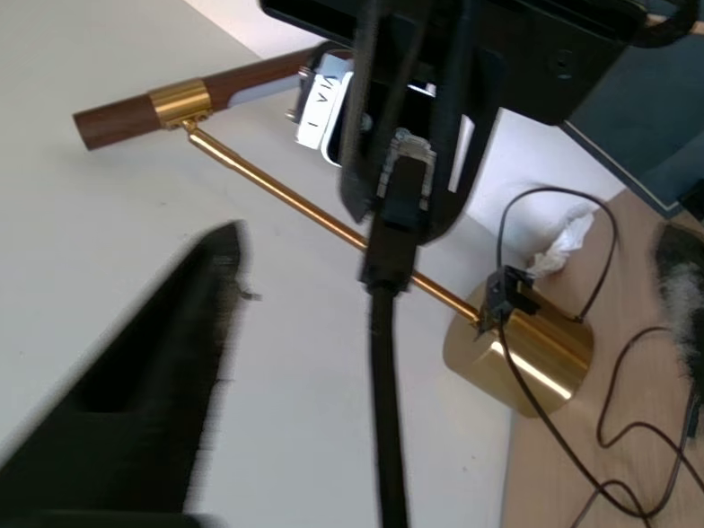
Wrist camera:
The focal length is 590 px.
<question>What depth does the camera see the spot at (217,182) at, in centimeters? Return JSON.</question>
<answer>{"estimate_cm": 58.8}</answer>
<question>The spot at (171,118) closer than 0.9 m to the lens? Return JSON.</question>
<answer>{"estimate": true}</answer>
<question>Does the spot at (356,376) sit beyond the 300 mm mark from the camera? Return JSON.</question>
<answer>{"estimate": true}</answer>
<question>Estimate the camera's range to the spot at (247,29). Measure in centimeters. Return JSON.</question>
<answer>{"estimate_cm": 70.8}</answer>
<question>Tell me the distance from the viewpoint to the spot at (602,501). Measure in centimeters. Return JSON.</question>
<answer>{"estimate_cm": 45.1}</answer>
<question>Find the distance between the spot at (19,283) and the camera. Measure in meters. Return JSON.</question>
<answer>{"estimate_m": 0.435}</answer>
